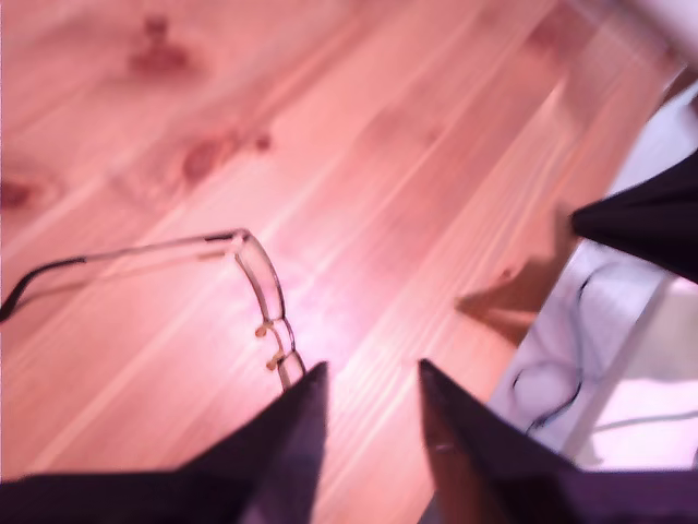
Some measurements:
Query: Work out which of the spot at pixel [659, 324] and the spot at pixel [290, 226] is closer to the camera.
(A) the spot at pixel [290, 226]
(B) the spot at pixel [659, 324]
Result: A
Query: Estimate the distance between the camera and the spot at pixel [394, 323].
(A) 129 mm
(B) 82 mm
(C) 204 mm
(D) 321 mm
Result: D
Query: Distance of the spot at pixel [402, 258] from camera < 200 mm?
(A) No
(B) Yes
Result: A
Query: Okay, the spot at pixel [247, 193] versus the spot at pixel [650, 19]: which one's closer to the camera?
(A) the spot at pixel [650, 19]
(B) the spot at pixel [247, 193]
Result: B
